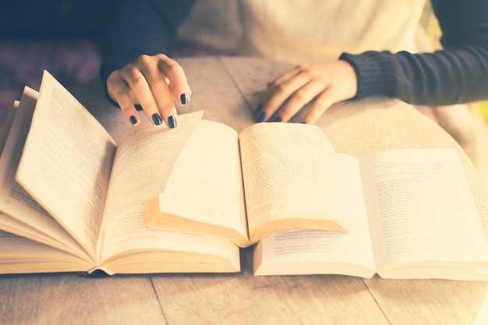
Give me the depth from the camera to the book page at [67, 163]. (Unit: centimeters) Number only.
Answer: 65.8
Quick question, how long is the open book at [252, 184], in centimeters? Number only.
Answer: 20.9
